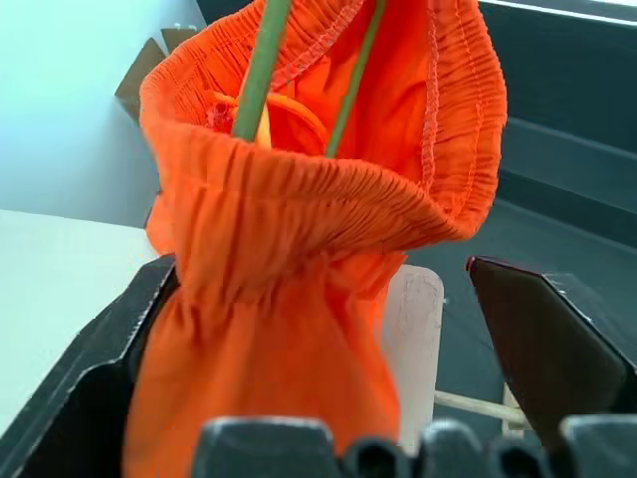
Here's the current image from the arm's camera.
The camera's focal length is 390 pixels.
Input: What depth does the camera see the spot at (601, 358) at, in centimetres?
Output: 6.1 centimetres
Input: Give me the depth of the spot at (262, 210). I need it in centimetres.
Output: 6.2 centimetres
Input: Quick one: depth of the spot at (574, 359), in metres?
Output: 0.067 metres
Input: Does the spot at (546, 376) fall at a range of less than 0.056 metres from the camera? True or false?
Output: false
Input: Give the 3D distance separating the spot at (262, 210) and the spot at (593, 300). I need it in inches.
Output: 2.4 inches
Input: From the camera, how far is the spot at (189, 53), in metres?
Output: 0.113 metres
